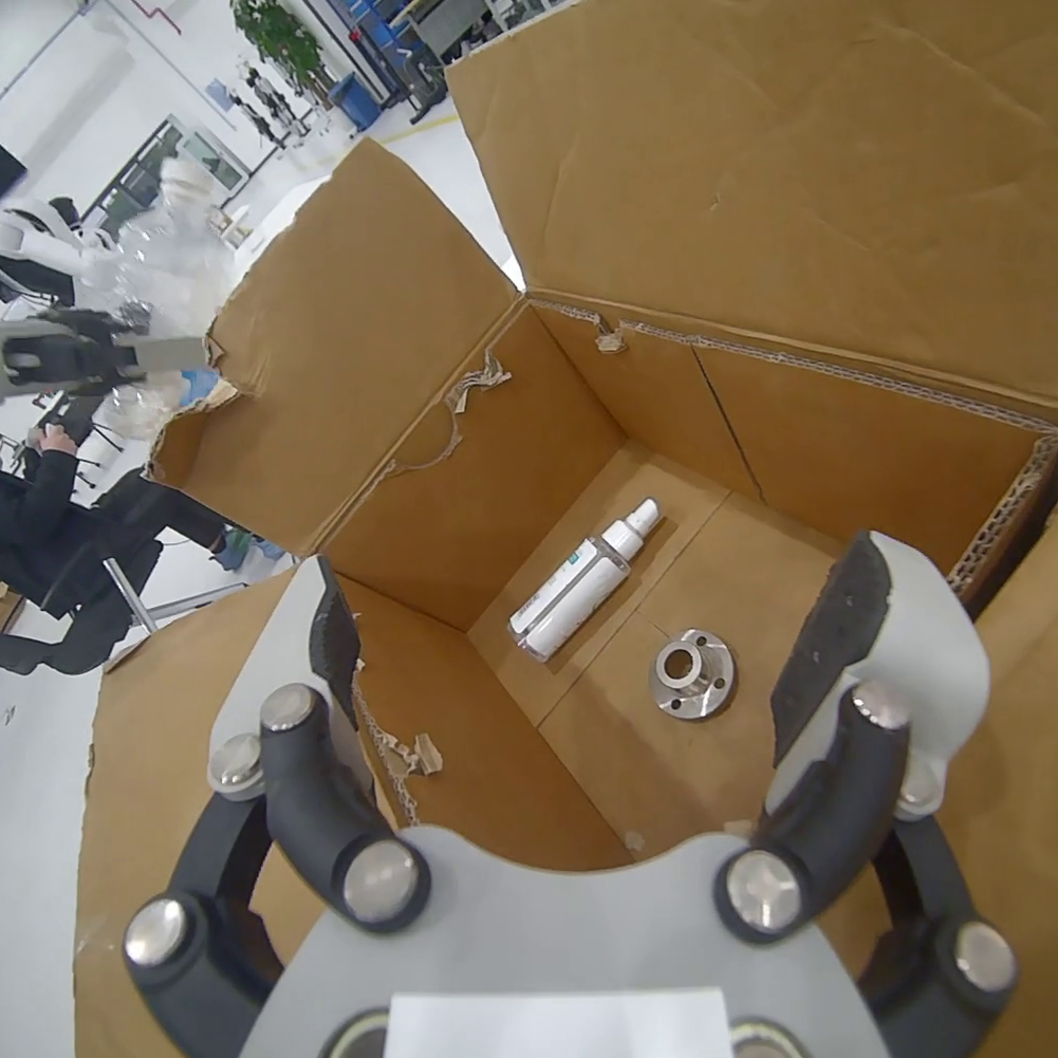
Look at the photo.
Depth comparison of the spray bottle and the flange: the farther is the spray bottle.
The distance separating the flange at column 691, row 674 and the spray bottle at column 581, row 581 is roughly 9.8 cm.
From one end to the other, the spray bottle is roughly 13.8 cm.
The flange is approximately 5.0 cm in width.
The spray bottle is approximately 3.9 cm in width.
